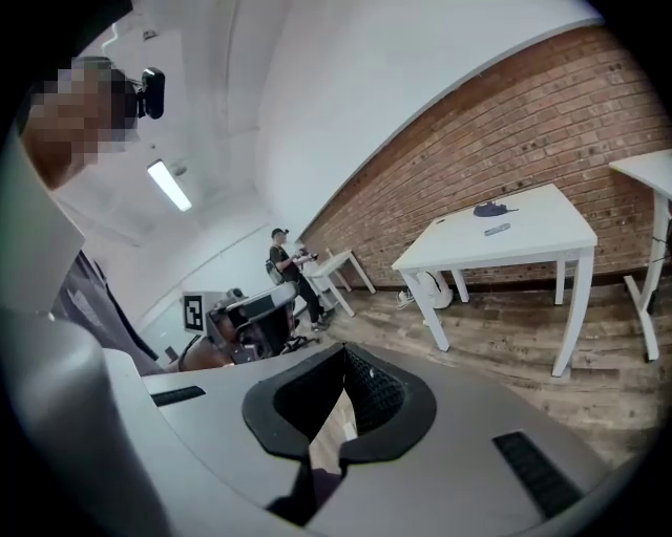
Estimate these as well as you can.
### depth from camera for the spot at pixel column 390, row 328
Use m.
1.43 metres

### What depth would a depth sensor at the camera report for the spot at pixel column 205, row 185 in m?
2.21 metres

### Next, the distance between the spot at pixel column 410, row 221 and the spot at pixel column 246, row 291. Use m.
3.16 metres

